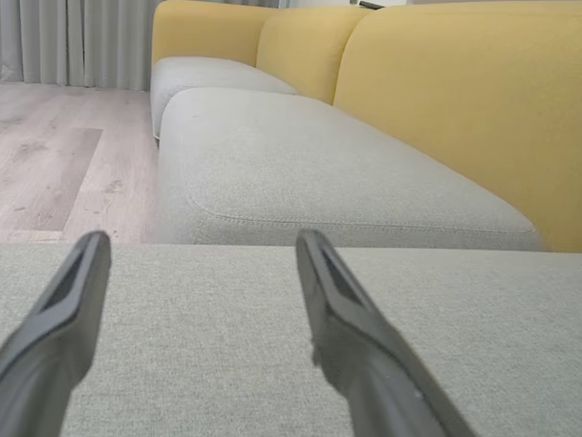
How far is the spot at (570,82) located from the spot at (388,115)?
Options: 0.6 meters | 0.3 meters | 2.6 meters | 1.2 meters
-> 0.6 meters
Find the depth of the spot at (166,32).
Options: 2.6 meters | 3.9 meters
-> 2.6 meters
What is the Euclidean distance between the spot at (124,73) and the spot at (333,347)?
Options: 7.1 meters | 3.7 meters
-> 3.7 meters
Need to know if the spot at (124,73) is further from the camera than the spot at (388,115).
Options: Yes | No
-> Yes
Who is nearer to the camera, the spot at (241,74) or the spot at (333,347)?
Options: the spot at (333,347) | the spot at (241,74)
-> the spot at (333,347)
Tell me which of the spot at (445,260) and the spot at (570,82) sits nearer to the lens.
Options: the spot at (570,82) | the spot at (445,260)
-> the spot at (445,260)
Tell me how far it is between the spot at (445,260) and the spot at (166,32).
Options: 1.6 meters | 2.6 meters
-> 2.6 meters
